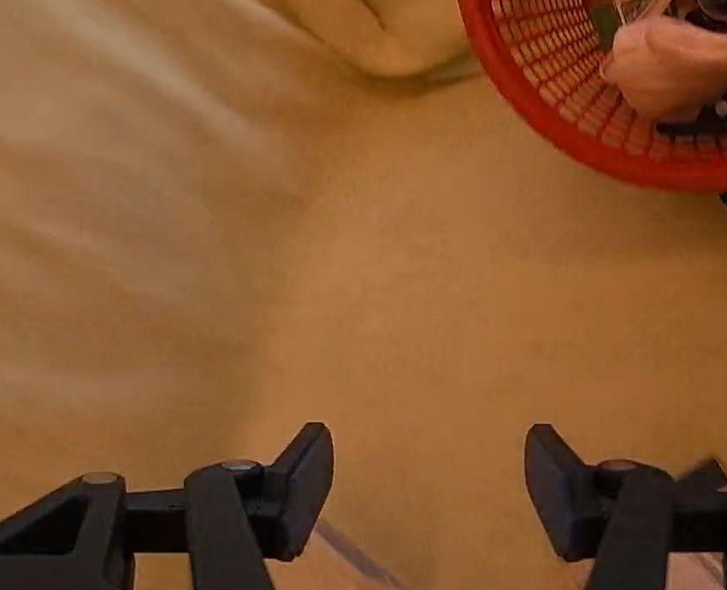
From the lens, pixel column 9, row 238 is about 277 millimeters away.
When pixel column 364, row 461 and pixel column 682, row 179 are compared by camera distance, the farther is pixel column 364, row 461.
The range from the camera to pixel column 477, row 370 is 339 millimeters.
